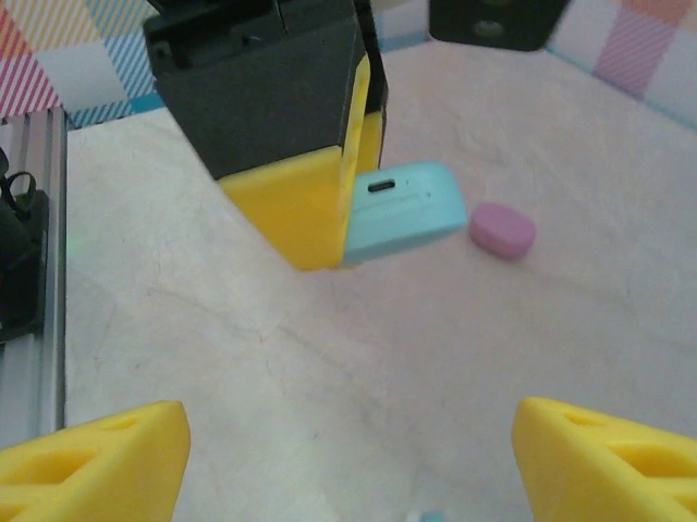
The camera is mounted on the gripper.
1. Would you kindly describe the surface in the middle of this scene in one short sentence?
It is a pale, whitish surface with faint marble-like veining.
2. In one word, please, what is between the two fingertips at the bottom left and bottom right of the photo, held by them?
Nothing
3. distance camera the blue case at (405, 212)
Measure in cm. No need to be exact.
13 cm
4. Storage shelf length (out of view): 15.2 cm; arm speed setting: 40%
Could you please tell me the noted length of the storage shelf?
15.2 cm
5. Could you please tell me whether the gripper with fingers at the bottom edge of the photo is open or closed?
It is open
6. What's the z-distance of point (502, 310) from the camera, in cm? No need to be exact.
35 cm
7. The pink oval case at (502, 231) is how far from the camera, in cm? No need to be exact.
38 cm
